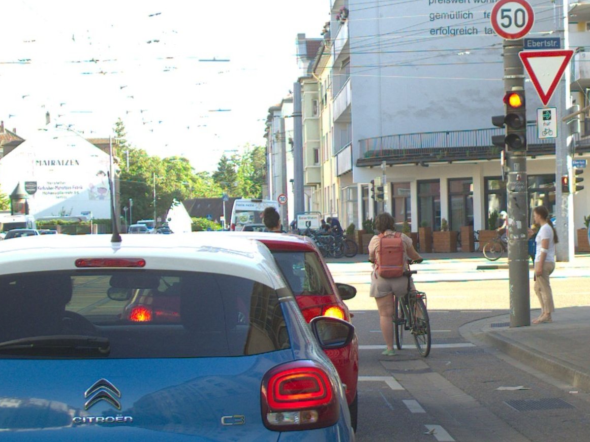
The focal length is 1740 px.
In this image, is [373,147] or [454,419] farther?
[373,147]

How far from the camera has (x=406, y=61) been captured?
73.8 meters

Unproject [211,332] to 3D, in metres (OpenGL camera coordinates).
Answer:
(-0.28, -0.37, -5.82)

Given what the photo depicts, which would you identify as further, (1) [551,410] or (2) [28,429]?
(1) [551,410]

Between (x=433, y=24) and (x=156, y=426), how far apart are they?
69.1 metres

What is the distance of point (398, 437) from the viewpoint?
40.5 ft

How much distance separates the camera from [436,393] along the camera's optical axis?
16091 mm

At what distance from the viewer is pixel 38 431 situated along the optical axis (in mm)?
5612

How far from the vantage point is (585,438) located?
479 inches

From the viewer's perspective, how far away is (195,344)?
5.66 meters

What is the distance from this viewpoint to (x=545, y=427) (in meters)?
13.0

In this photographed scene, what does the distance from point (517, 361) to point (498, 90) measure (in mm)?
55553

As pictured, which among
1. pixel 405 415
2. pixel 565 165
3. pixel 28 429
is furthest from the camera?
pixel 565 165

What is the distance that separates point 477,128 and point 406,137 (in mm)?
3072

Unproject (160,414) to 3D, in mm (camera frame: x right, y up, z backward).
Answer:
(-433, -619, -5611)

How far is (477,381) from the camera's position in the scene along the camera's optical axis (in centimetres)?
1698

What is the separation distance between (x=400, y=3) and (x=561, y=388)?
5898 centimetres

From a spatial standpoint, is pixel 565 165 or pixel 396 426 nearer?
pixel 396 426

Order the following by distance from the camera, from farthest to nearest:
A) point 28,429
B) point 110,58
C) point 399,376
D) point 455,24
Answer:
point 455,24
point 110,58
point 399,376
point 28,429

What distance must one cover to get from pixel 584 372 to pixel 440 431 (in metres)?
3.61

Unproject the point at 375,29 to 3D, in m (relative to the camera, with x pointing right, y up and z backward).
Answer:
(3.42, 8.10, -74.06)

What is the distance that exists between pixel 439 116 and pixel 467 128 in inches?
50.2

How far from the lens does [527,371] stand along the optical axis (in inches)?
704
